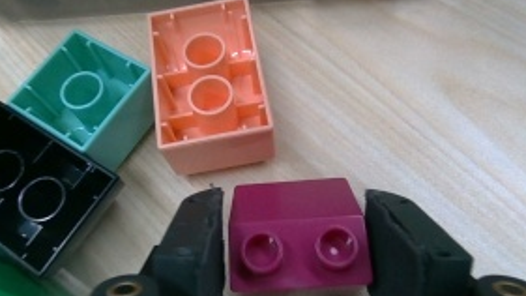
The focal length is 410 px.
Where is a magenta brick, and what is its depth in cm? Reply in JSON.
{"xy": [296, 223], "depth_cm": 8.7}
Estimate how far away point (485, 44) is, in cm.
14.2
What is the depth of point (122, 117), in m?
0.119
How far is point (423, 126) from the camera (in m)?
0.133
